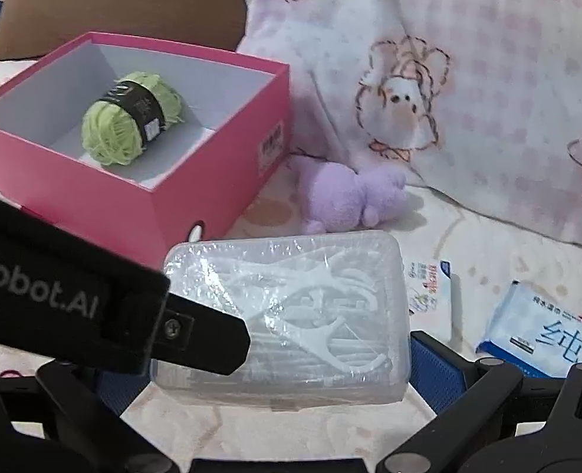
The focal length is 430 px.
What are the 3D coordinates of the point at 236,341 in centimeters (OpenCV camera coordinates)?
(-1.5, 2.8, 11.5)

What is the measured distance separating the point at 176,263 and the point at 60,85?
43.9 cm

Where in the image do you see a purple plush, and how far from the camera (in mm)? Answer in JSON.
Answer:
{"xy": [350, 196], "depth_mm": 382}

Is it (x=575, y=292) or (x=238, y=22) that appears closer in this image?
(x=575, y=292)

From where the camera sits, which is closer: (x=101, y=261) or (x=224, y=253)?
(x=101, y=261)

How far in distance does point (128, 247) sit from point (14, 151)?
14.4 centimetres

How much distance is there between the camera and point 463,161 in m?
0.402

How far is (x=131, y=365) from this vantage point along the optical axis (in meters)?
0.071

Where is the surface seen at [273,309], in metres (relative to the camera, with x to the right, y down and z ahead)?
(-0.006, 0.024, 0.142)

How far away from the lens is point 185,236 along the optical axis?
0.333m

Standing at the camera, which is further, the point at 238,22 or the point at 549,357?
the point at 238,22

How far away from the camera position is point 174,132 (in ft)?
1.620

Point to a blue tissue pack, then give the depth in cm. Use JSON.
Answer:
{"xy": [551, 337], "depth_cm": 30.0}

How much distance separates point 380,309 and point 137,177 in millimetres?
371

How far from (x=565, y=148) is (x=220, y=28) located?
0.447 meters

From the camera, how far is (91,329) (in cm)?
6.3

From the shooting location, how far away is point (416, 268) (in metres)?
0.348

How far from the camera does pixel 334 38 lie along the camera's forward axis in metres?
0.424

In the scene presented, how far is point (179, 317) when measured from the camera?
0.099m
